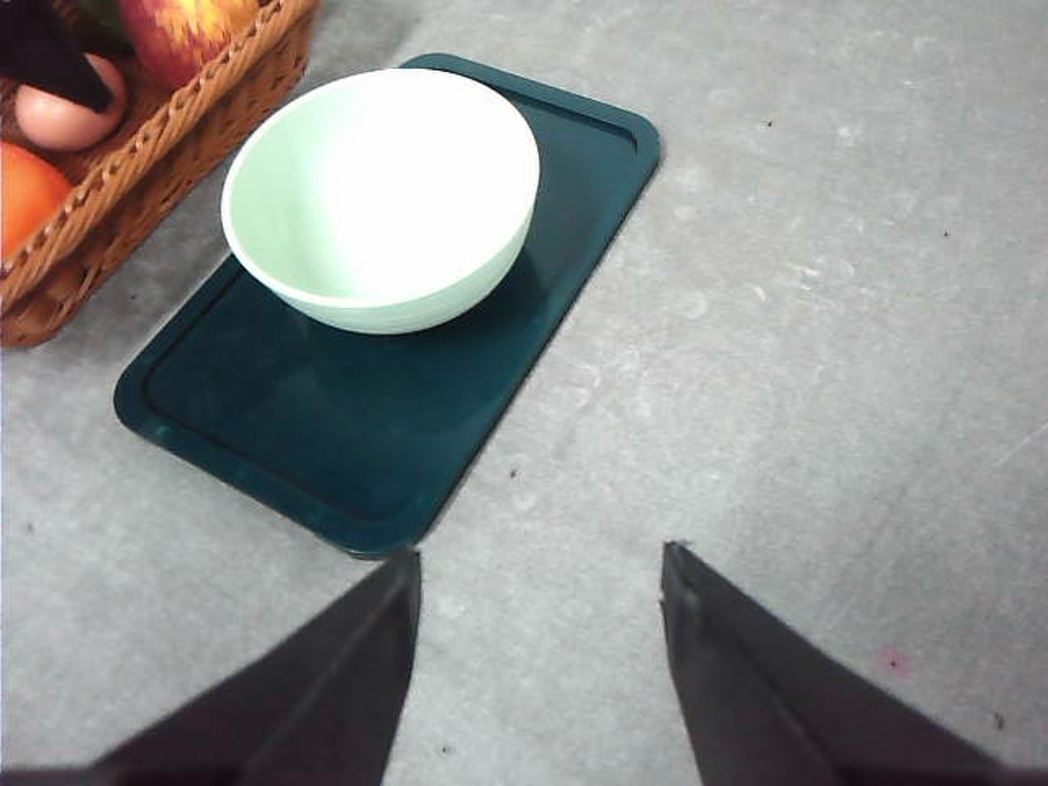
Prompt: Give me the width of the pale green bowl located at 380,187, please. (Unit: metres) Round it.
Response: Approx. 0.13 m

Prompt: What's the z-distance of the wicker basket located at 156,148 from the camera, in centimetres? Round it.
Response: Approx. 33 cm

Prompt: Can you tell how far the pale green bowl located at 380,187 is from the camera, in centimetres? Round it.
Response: Approx. 36 cm

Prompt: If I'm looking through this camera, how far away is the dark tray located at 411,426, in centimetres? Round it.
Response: Approx. 32 cm

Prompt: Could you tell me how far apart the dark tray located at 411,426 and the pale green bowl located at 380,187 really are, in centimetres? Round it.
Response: Approx. 13 cm

